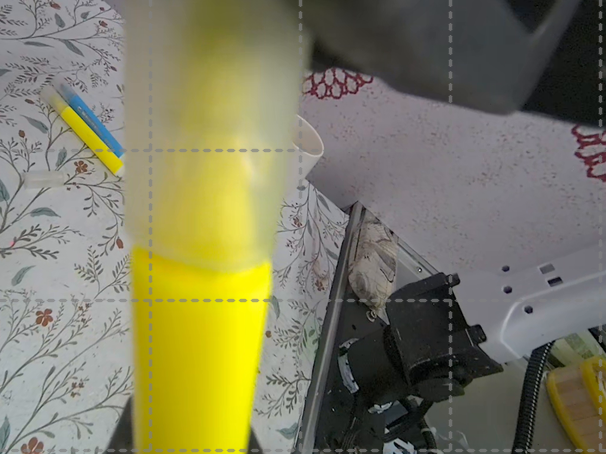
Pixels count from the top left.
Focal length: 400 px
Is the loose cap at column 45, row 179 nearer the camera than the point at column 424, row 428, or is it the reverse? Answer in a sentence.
Between the loose cap at column 45, row 179 and the point at column 424, row 428, the lens is nearest to the loose cap at column 45, row 179.
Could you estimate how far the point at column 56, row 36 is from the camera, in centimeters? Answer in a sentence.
Seen from the camera, the point at column 56, row 36 lies at a depth of 44.0 cm.
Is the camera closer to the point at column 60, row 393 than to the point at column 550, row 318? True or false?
True
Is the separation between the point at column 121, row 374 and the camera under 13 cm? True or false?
False
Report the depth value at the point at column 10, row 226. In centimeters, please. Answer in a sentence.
The range from the camera to the point at column 10, row 226 is 29.1 cm.
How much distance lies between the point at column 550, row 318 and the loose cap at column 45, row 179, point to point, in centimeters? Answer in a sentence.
The real-world distance between the point at column 550, row 318 and the loose cap at column 45, row 179 is approximately 43.6 cm.
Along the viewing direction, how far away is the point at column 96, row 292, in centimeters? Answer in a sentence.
The point at column 96, row 292 is at a depth of 31.9 cm.
